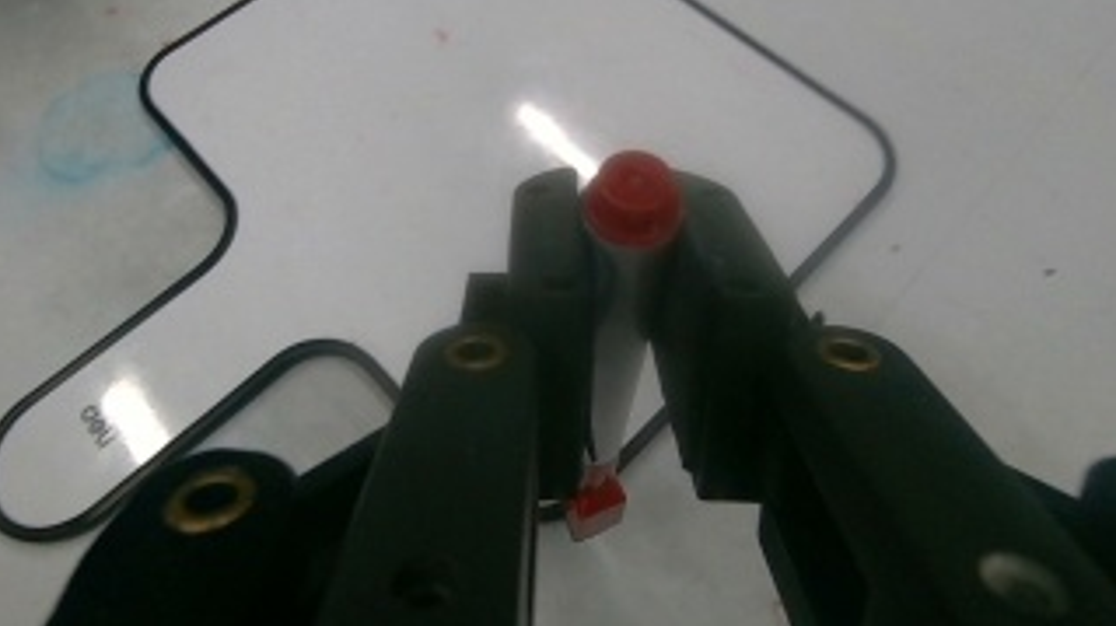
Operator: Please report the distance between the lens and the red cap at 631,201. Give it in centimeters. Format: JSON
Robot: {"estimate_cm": 9.0}
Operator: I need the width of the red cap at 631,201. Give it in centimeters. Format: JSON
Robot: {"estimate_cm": 1.1}
